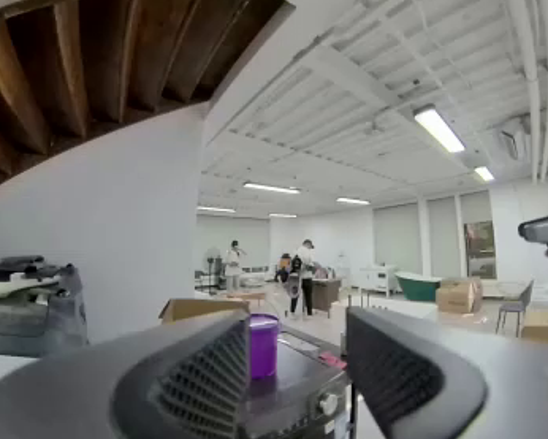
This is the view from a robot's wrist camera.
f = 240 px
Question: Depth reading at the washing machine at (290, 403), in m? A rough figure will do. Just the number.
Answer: 0.6

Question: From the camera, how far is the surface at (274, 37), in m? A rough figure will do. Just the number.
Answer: 1.1

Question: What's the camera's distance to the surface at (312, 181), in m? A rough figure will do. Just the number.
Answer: 4.8

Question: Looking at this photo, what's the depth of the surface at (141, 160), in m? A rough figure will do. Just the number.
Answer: 1.6

